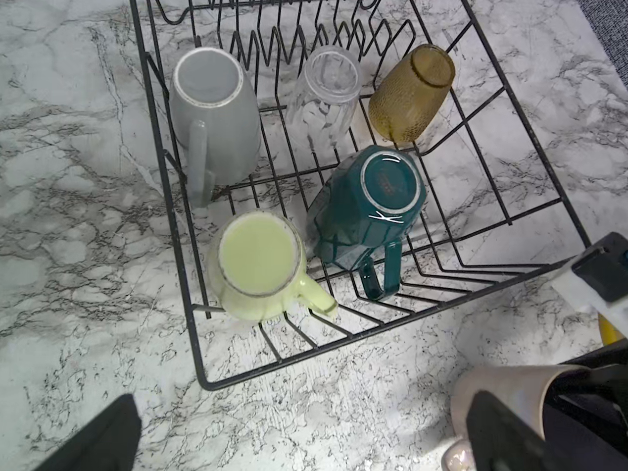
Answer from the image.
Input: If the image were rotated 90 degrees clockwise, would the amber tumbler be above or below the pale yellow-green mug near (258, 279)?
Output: below
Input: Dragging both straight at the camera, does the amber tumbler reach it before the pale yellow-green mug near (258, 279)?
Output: no
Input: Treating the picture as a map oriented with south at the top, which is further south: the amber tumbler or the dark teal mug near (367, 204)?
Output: the amber tumbler
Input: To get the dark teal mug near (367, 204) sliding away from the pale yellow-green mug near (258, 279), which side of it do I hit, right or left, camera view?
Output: left
